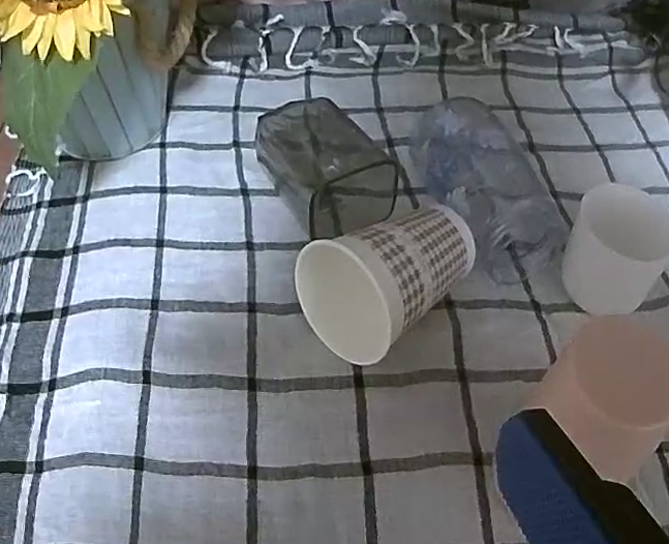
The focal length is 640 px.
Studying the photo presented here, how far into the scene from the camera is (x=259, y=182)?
1.480 ft

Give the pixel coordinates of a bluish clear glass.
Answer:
(492, 184)

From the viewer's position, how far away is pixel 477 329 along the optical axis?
0.373 metres

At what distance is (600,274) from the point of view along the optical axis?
0.354 metres

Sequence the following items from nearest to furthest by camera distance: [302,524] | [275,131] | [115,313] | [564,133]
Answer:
[302,524]
[115,313]
[275,131]
[564,133]

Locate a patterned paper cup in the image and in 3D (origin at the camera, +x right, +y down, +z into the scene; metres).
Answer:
[384, 277], at (0.025, 0.003, 0.315)

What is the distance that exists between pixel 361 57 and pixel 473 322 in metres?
0.291

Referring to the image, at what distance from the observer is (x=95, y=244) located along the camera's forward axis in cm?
40.6

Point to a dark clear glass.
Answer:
(327, 163)

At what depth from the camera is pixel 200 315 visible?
371 mm

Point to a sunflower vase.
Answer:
[99, 91]

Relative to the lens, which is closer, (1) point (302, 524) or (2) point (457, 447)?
(1) point (302, 524)

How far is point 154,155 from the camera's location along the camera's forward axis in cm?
46.7

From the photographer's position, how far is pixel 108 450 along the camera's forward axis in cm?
31.3

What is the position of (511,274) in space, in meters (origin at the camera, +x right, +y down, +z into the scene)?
(0.115, 0.003, 0.403)

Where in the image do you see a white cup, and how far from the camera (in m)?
(616, 246), 0.340 m

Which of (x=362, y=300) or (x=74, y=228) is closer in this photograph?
(x=362, y=300)

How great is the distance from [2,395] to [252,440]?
147 mm

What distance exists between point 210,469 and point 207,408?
3.6 cm

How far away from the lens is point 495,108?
0.520 metres

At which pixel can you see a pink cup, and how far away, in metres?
(621, 391), 0.234 metres

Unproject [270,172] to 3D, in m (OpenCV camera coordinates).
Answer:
(-0.044, -0.069, 0.434)

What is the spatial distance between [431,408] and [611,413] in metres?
0.126
